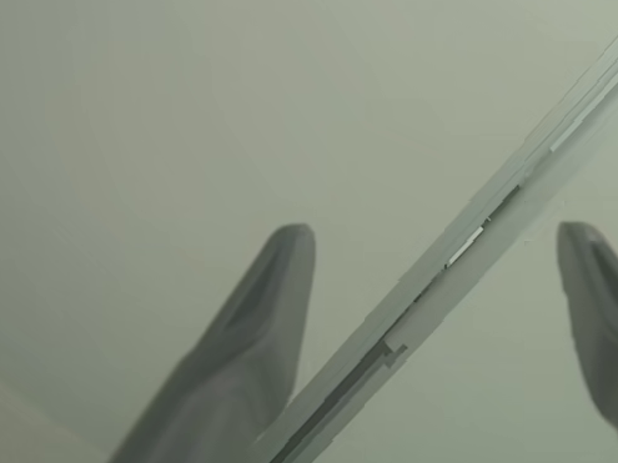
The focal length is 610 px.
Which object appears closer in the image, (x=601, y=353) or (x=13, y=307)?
(x=601, y=353)

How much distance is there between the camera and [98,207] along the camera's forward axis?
0.683 meters

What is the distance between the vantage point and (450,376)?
73.0 centimetres

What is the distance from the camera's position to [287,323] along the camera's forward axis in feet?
0.298

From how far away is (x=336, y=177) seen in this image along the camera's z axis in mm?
670

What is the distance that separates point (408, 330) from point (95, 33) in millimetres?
456

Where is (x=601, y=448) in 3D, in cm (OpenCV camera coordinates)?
(35.9, 27.4, 74.1)

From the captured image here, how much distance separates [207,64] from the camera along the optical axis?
2.112 ft

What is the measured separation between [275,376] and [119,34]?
621 millimetres

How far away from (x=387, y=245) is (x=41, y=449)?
369 mm

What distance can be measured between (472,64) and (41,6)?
43.3cm

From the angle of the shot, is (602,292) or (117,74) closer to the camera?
(602,292)

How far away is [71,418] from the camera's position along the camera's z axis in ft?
2.413

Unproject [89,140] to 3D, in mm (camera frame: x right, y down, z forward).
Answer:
(-217, -94, 667)

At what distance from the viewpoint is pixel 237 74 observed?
646mm

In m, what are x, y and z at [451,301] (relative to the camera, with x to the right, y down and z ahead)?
(0.162, 0.082, 0.706)

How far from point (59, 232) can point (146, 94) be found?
167mm

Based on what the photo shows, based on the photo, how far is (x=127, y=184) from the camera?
26.63 inches

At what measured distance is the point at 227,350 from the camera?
0.276ft

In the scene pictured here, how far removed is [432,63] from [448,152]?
100 millimetres
